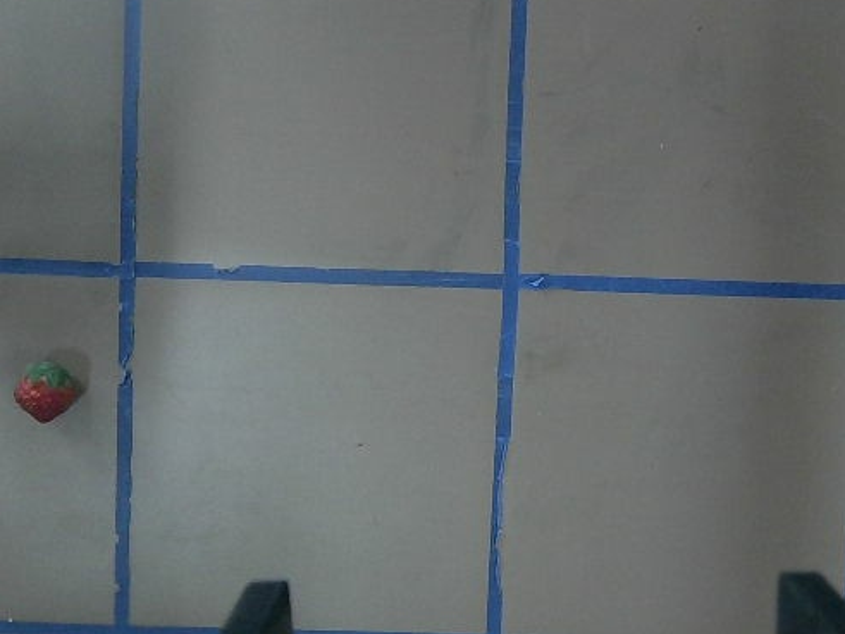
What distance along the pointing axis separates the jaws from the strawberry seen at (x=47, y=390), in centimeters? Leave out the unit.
31.6
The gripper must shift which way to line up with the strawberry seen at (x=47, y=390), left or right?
left
